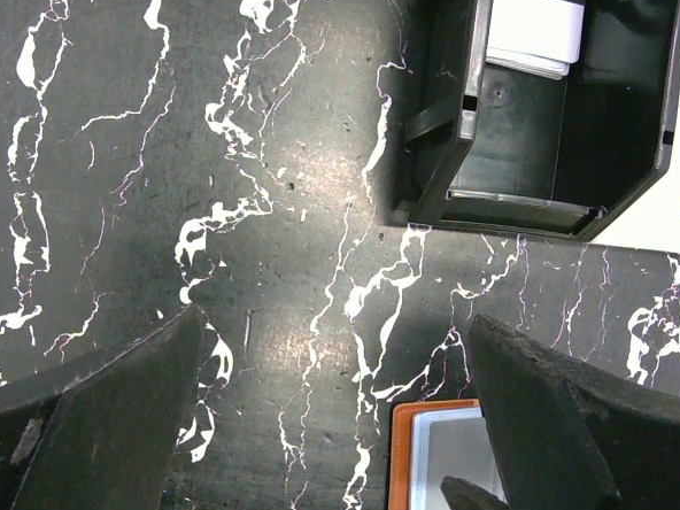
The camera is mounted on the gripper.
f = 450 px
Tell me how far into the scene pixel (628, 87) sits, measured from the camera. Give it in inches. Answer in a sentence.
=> Measured from the camera, pixel (628, 87) is 9.9 inches away.
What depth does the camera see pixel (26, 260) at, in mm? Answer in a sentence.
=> Along the camera's viewing axis, pixel (26, 260) is 247 millimeters out.
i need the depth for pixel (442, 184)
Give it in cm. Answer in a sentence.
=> Pixel (442, 184) has a depth from the camera of 23.3 centimeters.
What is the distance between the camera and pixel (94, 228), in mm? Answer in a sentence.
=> From the viewpoint of this photo, pixel (94, 228) is 252 millimeters away.
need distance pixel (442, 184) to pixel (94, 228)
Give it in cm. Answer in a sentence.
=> A string stretched from pixel (442, 184) to pixel (94, 228) would measure 19.3 centimeters.
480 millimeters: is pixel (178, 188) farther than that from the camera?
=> No
